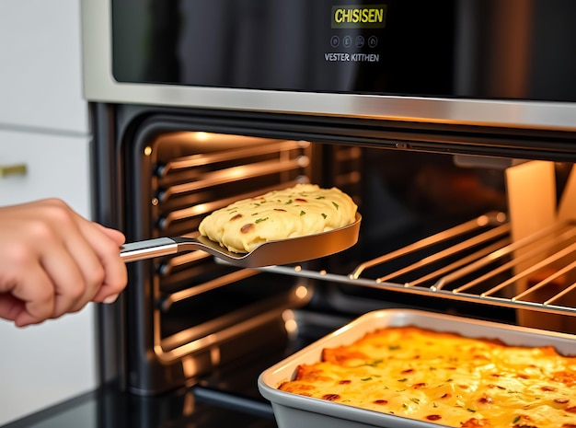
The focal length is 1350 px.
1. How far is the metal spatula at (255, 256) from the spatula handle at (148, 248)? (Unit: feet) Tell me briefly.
It comes to 0.5 feet.
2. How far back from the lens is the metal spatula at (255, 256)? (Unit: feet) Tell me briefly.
4.0 feet, roughly.
